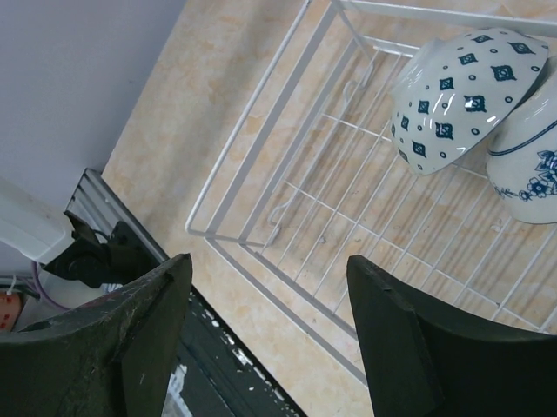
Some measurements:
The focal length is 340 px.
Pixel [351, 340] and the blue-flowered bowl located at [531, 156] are 0.24 m apart.
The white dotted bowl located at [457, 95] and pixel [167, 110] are 0.53 m apart.
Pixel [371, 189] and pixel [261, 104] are 0.21 m apart.
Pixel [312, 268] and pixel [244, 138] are 0.22 m apart.
